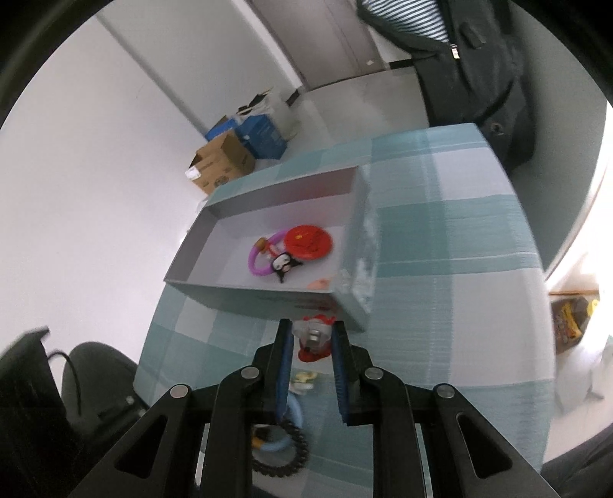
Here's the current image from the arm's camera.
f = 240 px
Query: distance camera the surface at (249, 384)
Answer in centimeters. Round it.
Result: 7
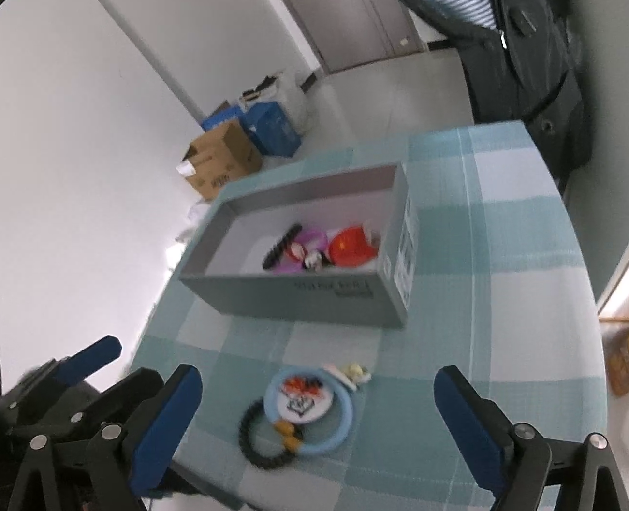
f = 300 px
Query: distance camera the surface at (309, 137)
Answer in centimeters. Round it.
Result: 146
